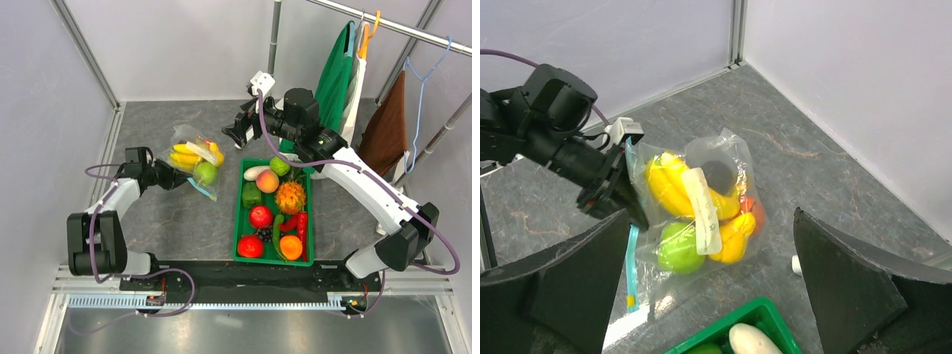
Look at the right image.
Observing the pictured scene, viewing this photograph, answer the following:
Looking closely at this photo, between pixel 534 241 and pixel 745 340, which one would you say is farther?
pixel 534 241

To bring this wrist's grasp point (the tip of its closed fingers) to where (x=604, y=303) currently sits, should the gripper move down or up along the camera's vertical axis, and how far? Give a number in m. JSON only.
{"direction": "down", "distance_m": 0.030}

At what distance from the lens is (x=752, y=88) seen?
2.473 feet

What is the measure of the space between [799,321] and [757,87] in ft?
1.824

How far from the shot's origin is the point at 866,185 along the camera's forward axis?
0.590 meters

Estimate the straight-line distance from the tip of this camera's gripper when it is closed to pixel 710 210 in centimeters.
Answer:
24.4

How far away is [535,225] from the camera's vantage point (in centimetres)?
54.1

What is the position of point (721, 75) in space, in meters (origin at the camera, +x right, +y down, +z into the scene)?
(0.019, -0.280, 0.785)

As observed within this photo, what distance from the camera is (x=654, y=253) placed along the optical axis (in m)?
0.435

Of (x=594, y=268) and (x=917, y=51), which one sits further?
(x=917, y=51)

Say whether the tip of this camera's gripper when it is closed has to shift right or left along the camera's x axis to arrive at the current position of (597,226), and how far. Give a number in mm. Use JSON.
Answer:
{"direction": "left", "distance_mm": 47}

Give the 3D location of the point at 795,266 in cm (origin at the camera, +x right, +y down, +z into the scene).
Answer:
(13.3, 14.6, 47.4)

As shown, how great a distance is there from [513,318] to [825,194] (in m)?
0.578

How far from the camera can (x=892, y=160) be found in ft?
1.854

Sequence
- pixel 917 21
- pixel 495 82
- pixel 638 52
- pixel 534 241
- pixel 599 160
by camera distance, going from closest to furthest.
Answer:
1. pixel 599 160
2. pixel 917 21
3. pixel 534 241
4. pixel 495 82
5. pixel 638 52

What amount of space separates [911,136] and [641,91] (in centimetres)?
62.7

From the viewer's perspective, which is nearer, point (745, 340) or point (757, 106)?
point (745, 340)

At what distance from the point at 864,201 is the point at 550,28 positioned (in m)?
0.704

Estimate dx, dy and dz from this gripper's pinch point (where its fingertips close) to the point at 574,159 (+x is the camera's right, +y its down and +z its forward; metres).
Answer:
(-0.176, -0.044, 0.213)

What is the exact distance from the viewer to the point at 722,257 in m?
0.415

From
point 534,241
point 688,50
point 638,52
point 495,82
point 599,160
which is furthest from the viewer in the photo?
point 688,50

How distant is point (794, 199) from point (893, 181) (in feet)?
0.690

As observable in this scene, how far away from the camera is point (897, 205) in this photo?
56.4 cm

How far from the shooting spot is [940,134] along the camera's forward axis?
469 mm

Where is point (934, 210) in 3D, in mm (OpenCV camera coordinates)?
(412, 62, 535)

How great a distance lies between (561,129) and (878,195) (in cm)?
57.2

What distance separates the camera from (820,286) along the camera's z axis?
0.113 metres
